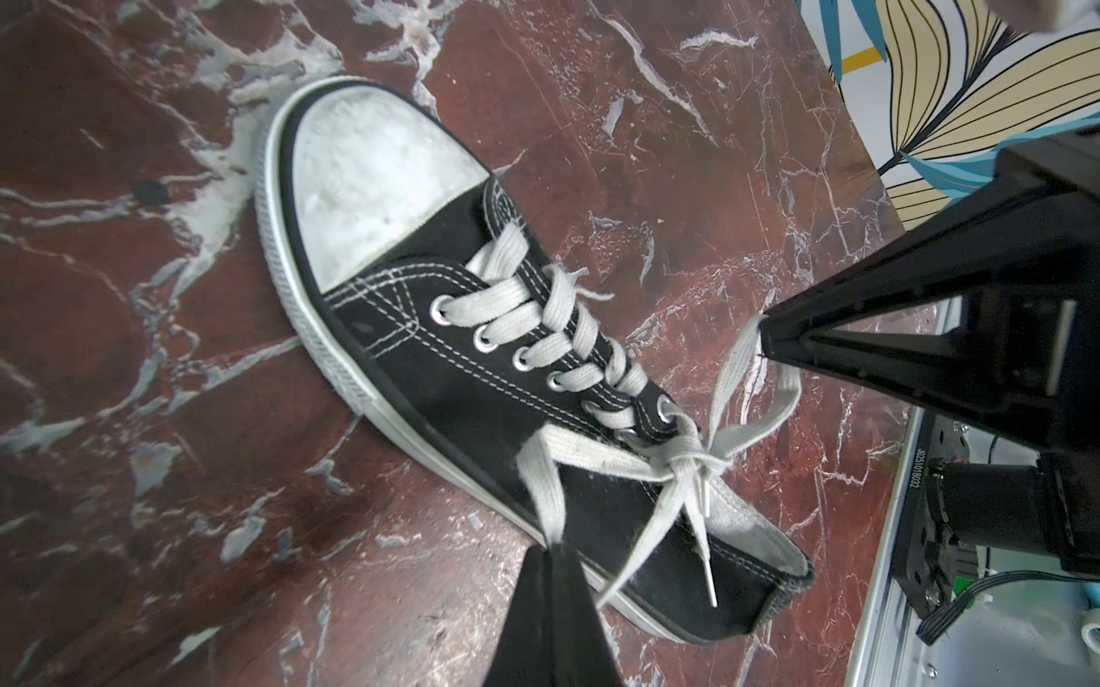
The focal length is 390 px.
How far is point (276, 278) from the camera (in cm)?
11.8
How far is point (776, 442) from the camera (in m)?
0.261
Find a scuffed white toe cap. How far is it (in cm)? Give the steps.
Location: (380, 170)
Endpoints: (296, 216), (430, 119)
Apparent size = sqrt((430 - 296)**2 + (216 - 119)**2) = 165 px
True size ~ 5.3 cm
Depth = focal length * true size / apparent size = 390 * 5.3 / 165 = 12.5 cm
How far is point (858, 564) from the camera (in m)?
0.284
